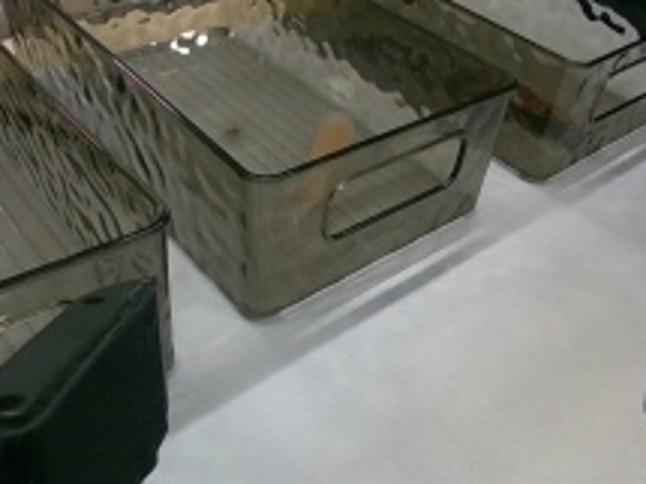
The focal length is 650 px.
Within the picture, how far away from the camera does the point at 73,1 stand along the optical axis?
1.381 feet

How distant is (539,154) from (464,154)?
0.274 ft

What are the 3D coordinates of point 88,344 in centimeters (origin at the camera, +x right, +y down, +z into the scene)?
(-2.8, 1.2, 7.8)

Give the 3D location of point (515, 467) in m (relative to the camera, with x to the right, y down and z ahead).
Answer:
(0.072, 0.084, 0.237)

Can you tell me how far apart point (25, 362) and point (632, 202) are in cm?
36.9

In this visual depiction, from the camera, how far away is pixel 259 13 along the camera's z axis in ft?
1.485

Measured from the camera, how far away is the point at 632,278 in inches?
12.69

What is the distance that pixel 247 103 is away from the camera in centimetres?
41.6

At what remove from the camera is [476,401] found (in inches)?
10.20

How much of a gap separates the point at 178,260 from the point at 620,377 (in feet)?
0.670

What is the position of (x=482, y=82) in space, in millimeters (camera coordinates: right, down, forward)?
(79, -78, 322)

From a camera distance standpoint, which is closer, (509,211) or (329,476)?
(329,476)

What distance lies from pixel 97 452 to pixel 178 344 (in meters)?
0.198

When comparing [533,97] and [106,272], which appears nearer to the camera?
[106,272]

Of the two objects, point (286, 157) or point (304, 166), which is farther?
point (286, 157)

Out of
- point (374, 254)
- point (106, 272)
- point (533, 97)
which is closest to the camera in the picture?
point (106, 272)

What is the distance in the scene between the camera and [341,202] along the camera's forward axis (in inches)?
13.53

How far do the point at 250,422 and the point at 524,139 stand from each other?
0.229m

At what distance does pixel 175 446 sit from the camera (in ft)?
0.769

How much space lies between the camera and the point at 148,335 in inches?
3.58

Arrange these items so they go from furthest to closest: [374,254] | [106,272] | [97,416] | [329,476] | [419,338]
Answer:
[374,254]
[419,338]
[329,476]
[106,272]
[97,416]

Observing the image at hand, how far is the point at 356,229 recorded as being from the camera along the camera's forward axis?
287 millimetres

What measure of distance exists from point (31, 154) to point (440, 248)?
20.2cm
